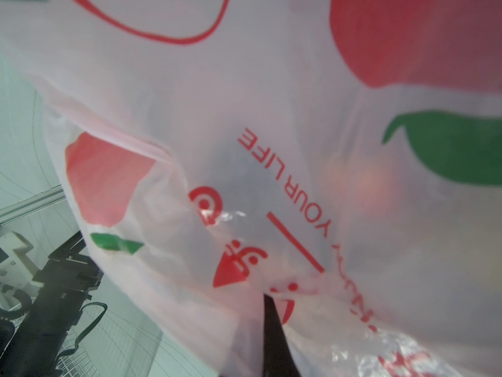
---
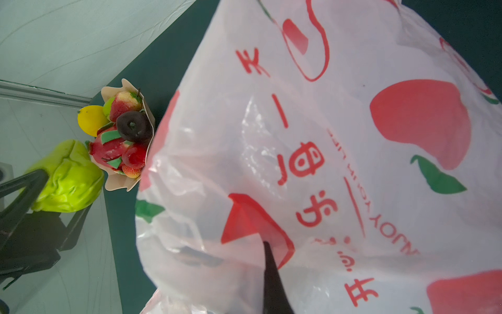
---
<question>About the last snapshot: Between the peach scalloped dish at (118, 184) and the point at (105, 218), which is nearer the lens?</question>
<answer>The peach scalloped dish at (118, 184)</answer>
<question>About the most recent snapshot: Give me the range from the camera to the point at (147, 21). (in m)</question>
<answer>Approx. 0.435m</answer>
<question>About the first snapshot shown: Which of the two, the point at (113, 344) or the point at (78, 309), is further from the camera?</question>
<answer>The point at (113, 344)</answer>
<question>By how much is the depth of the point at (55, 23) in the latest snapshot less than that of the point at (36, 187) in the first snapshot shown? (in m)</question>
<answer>0.250m</answer>
